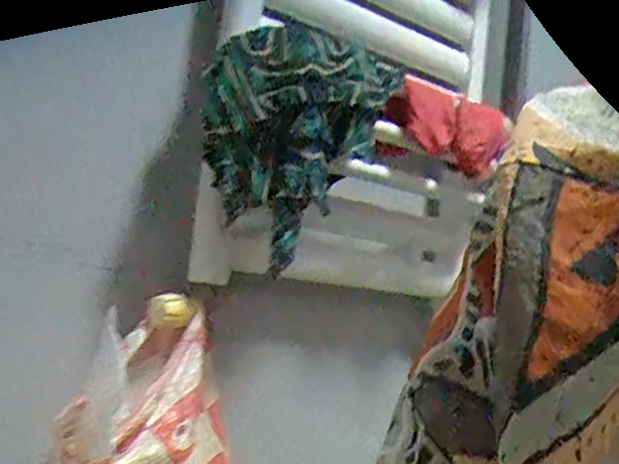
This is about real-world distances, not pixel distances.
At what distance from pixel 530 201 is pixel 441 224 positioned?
70.6cm

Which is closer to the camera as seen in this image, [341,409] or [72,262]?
[72,262]

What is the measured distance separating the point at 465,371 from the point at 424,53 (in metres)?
0.767

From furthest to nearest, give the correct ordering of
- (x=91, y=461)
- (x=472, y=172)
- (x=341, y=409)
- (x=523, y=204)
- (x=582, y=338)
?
1. (x=341, y=409)
2. (x=472, y=172)
3. (x=91, y=461)
4. (x=523, y=204)
5. (x=582, y=338)

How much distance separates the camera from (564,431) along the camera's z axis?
0.613 ft

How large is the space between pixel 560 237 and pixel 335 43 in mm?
528

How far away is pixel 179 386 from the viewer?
0.615 metres

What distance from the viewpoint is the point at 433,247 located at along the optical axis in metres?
0.919

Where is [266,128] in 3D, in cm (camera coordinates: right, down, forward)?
(-4.5, -10.9, 64.8)

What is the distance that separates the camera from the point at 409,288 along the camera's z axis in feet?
3.034

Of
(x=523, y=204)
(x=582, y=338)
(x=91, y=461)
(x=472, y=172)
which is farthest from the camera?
(x=472, y=172)

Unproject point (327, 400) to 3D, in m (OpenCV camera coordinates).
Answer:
(0.027, 0.246, 0.903)

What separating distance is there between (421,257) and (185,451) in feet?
1.512

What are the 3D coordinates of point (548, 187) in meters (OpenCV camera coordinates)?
(0.086, -0.016, 0.223)

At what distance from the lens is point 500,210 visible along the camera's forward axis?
0.225m

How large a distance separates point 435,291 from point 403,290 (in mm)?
54

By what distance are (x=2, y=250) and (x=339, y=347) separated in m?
0.517

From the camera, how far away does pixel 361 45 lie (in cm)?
72.9

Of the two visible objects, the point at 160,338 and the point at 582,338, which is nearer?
the point at 582,338

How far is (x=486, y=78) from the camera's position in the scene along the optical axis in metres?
0.994

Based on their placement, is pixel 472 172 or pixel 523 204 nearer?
pixel 523 204

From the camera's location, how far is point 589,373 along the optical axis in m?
0.188

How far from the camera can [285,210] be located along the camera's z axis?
2.077ft
